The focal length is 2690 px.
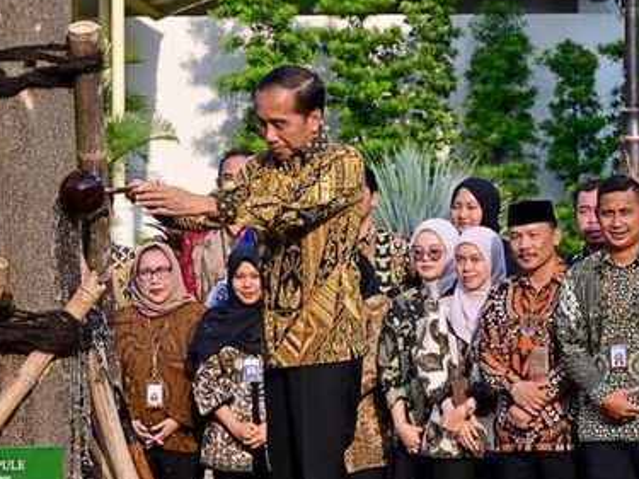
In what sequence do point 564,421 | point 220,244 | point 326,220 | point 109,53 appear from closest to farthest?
point 326,220, point 564,421, point 220,244, point 109,53

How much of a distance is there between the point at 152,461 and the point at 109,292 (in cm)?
515

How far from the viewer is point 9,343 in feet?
27.6

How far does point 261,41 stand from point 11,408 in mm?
17988

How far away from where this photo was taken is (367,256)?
9767 mm

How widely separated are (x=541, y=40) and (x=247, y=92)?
313 cm

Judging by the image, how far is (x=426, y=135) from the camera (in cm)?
2635

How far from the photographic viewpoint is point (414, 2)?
27.7 metres

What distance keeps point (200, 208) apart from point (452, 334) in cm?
487

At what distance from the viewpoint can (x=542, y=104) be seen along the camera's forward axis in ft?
88.1

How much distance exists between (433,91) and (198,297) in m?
9.57

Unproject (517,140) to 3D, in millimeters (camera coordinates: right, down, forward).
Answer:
(1934, -968, 26403)

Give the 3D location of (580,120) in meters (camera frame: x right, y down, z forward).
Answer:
(2.56, -1.17, 26.50)

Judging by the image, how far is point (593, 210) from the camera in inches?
505

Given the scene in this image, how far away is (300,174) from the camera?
30.2ft

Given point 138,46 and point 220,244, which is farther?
point 138,46

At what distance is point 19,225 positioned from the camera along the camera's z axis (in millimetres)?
8500

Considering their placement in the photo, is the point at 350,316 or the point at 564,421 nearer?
the point at 350,316

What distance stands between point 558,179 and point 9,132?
1886 cm

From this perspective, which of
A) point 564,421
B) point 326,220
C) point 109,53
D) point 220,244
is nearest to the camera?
point 326,220

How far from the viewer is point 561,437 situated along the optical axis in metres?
12.7

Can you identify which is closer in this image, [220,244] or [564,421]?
[564,421]

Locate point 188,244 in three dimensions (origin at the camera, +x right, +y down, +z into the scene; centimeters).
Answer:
(-90, 3, 1839)
